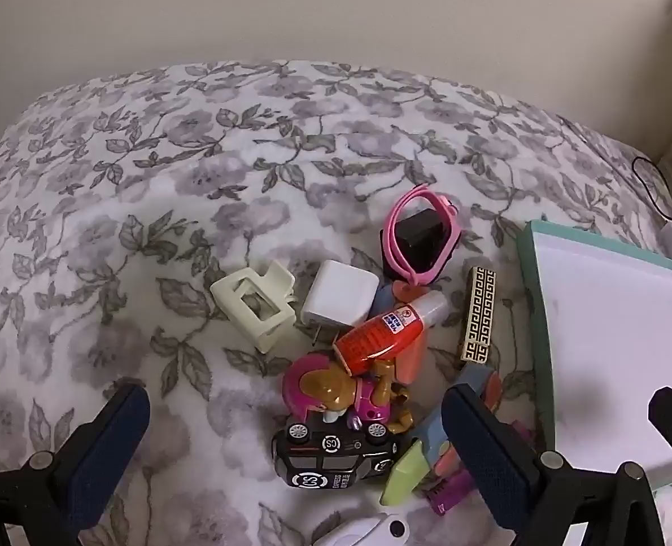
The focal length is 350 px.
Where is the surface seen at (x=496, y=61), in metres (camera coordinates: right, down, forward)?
(0.259, -0.327, 0.426)

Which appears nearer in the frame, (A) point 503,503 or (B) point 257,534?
(A) point 503,503

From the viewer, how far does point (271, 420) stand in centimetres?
20.5

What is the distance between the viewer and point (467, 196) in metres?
0.32

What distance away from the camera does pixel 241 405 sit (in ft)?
0.69

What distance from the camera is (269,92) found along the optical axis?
409mm

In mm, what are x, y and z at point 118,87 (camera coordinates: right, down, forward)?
(-364, -331, 452)

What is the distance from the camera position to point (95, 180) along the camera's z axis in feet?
1.05

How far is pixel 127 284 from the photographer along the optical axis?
0.25 meters

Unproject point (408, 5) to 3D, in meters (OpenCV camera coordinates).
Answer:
(0.118, -0.386, 0.386)

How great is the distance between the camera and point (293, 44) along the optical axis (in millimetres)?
458

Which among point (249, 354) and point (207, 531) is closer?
point (207, 531)

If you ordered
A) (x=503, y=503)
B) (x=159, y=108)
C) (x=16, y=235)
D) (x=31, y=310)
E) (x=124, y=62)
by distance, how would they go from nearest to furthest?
(x=503, y=503) < (x=31, y=310) < (x=16, y=235) < (x=159, y=108) < (x=124, y=62)

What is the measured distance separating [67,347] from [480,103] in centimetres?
56.3

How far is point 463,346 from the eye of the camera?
22.4 cm

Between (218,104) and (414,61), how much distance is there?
0.985 ft

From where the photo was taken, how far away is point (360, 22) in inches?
16.51

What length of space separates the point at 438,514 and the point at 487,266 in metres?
0.20

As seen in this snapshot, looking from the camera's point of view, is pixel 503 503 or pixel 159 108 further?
pixel 159 108

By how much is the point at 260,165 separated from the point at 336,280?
6.43 inches

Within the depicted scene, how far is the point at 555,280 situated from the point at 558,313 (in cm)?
3.3

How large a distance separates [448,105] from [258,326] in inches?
15.05

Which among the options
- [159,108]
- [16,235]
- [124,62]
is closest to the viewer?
[16,235]
